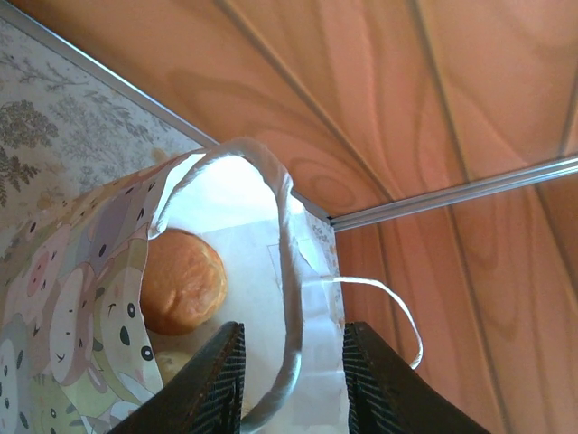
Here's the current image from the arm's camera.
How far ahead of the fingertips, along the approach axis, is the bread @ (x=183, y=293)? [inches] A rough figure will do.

6

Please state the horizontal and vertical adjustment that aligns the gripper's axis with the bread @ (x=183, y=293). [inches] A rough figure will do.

4 left, 4 down

